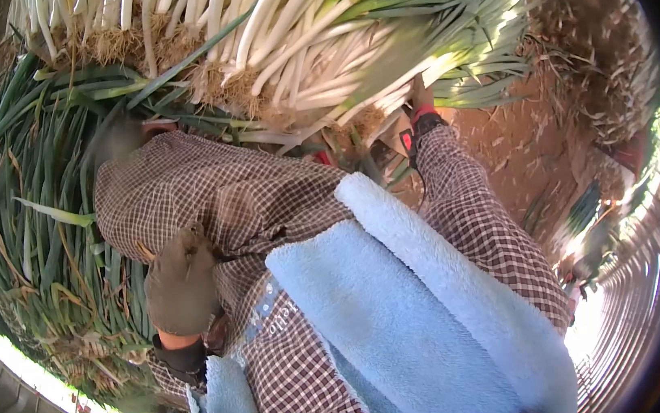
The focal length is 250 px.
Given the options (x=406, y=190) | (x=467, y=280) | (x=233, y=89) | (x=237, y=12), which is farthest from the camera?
(x=406, y=190)

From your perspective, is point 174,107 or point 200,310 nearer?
point 200,310

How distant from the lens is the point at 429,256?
11.5 cm

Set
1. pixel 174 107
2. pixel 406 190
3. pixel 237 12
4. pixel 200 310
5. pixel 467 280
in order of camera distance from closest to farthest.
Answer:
pixel 467 280 < pixel 200 310 < pixel 237 12 < pixel 174 107 < pixel 406 190

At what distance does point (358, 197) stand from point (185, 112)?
1.982ft

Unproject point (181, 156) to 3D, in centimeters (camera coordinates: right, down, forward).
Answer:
(-29.3, -9.6, 42.3)

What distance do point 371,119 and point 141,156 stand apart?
515 mm

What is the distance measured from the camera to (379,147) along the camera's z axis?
75.8cm

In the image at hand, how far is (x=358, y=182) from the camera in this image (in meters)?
0.16

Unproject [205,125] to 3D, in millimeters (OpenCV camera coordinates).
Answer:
(-351, -227, 613)

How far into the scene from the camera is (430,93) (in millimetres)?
524

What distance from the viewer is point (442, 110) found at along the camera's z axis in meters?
0.74

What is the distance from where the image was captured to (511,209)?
3.816 ft

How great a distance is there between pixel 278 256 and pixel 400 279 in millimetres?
83

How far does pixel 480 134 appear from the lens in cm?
84.3

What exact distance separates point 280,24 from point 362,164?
533 millimetres

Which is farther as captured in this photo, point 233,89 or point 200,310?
point 233,89

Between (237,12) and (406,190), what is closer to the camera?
(237,12)

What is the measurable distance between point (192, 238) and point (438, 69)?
630 mm

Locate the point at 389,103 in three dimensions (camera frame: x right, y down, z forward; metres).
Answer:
(0.145, -0.239, 0.544)

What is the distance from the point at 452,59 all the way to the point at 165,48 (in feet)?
2.17

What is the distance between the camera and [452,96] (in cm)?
69.0

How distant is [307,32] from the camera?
1.091ft
